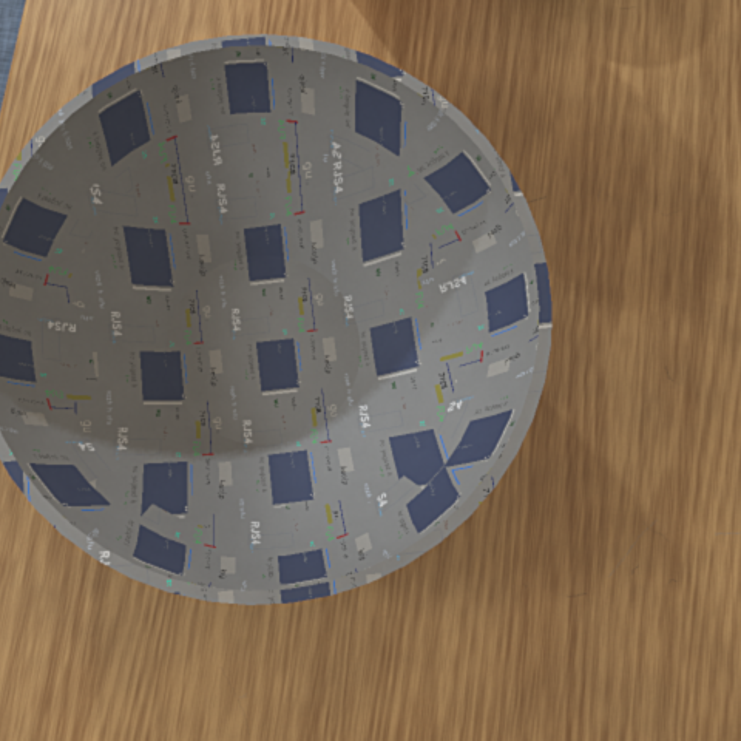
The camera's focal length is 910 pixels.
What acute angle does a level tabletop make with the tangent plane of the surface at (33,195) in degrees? 73 deg
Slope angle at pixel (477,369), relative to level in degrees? 53 deg
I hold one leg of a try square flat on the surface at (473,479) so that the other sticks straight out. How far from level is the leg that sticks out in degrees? 13 deg
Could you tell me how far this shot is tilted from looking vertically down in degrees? 12 deg
